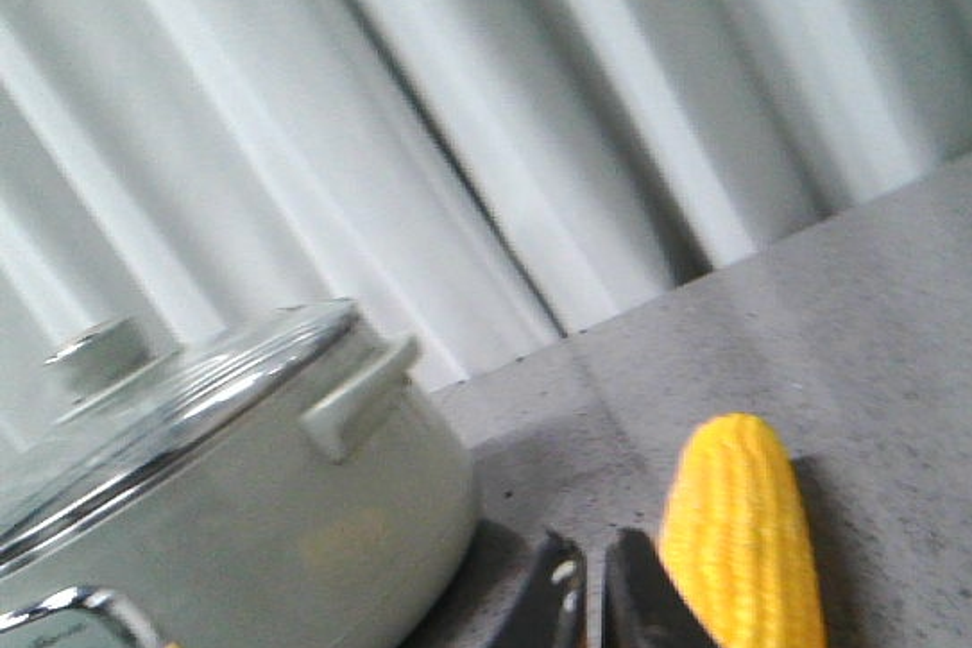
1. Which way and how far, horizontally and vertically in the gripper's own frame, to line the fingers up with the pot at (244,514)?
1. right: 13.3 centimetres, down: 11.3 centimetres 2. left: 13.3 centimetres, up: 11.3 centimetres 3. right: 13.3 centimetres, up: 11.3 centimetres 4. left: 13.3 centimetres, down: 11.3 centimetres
4
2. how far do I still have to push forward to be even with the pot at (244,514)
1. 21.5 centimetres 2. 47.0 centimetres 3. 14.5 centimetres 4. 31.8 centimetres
1
